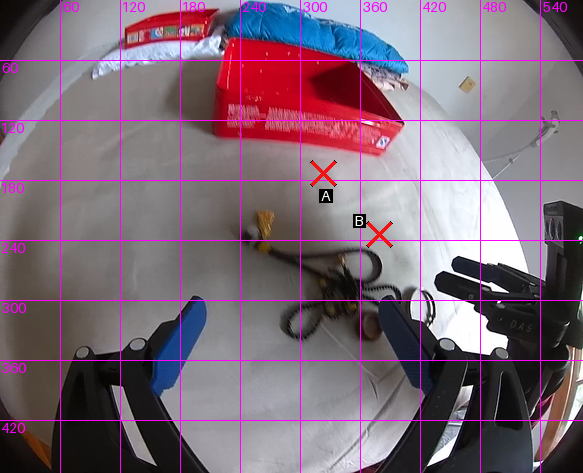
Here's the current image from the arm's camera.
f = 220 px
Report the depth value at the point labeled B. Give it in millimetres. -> 236 millimetres
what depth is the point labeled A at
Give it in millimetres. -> 252 millimetres
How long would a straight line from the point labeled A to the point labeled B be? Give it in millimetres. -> 95 millimetres
